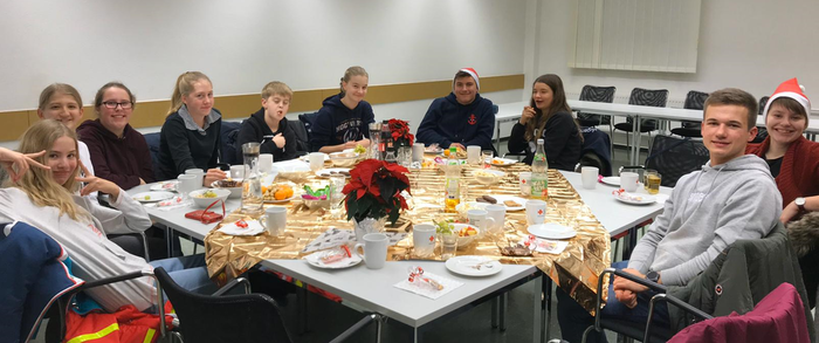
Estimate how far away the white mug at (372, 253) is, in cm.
205.3
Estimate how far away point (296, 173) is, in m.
3.42
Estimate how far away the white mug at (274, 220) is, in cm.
237.5
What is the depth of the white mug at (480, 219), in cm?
238.1
